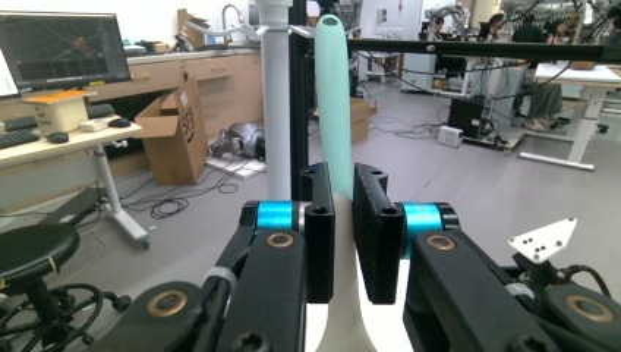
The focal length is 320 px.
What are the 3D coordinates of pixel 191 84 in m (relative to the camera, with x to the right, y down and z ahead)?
(-0.886, -0.683, 2.375)

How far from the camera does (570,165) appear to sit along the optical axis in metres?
2.721

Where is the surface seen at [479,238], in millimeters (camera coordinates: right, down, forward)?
(970, 359, 1795)

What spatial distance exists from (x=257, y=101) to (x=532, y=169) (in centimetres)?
260.9

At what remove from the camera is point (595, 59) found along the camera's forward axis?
2.776 ft

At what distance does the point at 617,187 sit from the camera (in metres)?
2.364

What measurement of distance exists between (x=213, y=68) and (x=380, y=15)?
2.748 m

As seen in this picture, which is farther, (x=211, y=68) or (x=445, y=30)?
(x=445, y=30)

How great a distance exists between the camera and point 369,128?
3.760 m

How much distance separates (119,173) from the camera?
7.813 feet

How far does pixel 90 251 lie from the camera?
1626 millimetres

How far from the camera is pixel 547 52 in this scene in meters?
0.893

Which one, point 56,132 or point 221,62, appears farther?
point 221,62

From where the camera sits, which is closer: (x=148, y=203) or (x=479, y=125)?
(x=148, y=203)

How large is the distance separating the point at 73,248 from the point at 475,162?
2894 mm

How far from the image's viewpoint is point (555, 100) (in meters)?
3.540

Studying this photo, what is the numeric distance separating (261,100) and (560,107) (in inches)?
133.00

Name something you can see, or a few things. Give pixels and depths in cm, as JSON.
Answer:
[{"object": "handle", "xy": [333, 103], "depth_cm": 10.6}, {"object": "black stool", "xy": [32, 255], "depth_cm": 93.0}]
